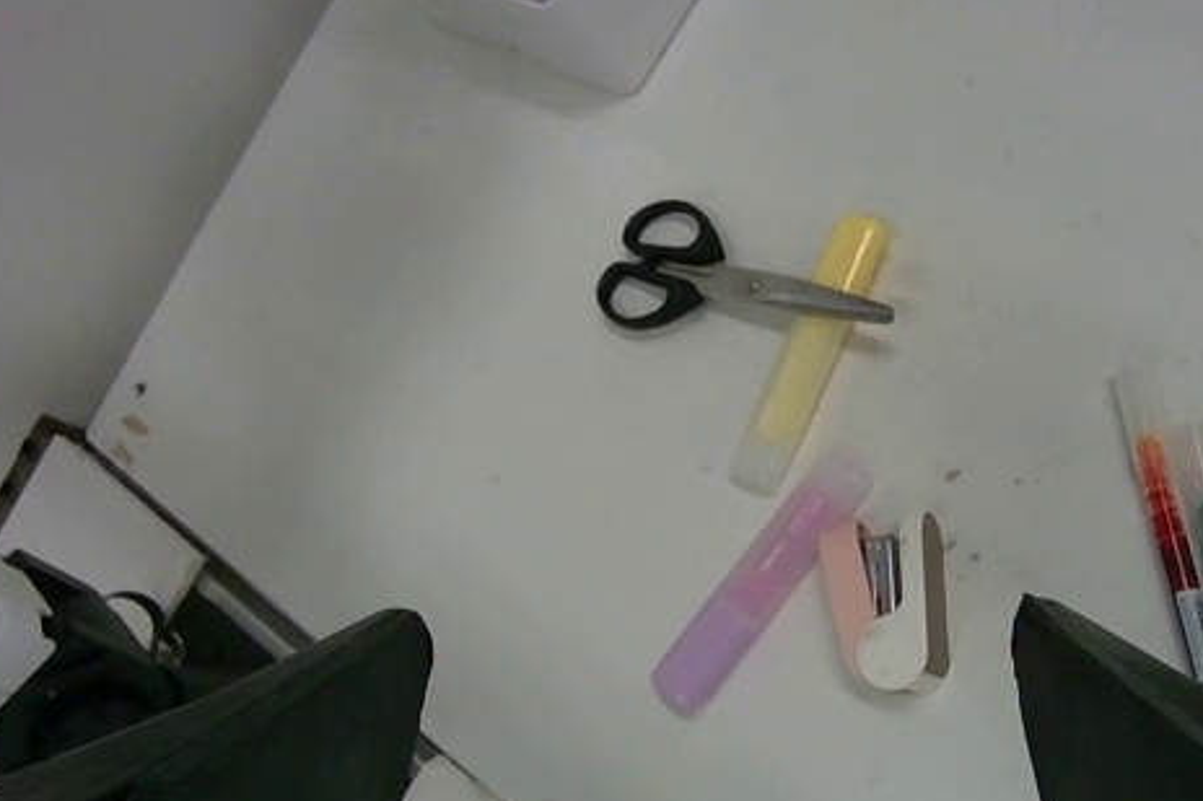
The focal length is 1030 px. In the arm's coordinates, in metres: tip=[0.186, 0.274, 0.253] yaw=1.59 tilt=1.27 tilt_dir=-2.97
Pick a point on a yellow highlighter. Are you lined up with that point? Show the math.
Yellow highlighter: pixel (849, 265)
Going straight down, the gripper lands at: (1044, 769)
Error right in the picture ≈ -0.051 m
Error up in the picture ≈ 0.198 m
Picture right, in the arm's axes = (cos(yaw), sin(yaw)) = (cos(1.59), sin(1.59)) = (-0.019, 1.000)
Picture up, in the arm's axes = (-sin(yaw), cos(yaw)) = (-1.000, -0.019)
Move = error right × picture right + error up × picture up = -0.051 × (-0.019, 1.000) + 0.198 × (-1.000, -0.019) = (-0.197, -0.055) m
Target = tip + move = (0.186, 0.274) + (-0.197, -0.055) = (-0.011, 0.219) m
Distance to move = √((-0.197)² + (-0.055)²) = 0.205 m
Lined up (within 0.02 m)? 0.205 ≥ 0.02, so no
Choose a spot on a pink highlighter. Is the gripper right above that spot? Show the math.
Pink highlighter: pixel (745, 602)
Going straight down, the gripper lands at: (1044, 769)
Error right in the picture ≈ -0.104 m
Error up in the picture ≈ 0.067 m
Picture right, in the arm's axes = (cos(yaw), sin(yaw)) = (cos(1.59), sin(1.59)) = (-0.019, 1.000)
Picture up, in the arm's axes = (-sin(yaw), cos(yaw)) = (-1.000, -0.019)
Move = error right × picture right + error up × picture up = -0.104 × (-0.019, 1.000) + 0.067 × (-1.000, -0.019) = (-0.065, -0.105) m
Target = tip + move = (0.186, 0.274) + (-0.065, -0.105) = (0.121, 0.169) m
Distance to move = √((-0.065)² + (-0.105)²) = 0.123 m
Lined up (within 0.02 m)? 0.123 ≥ 0.02, so no
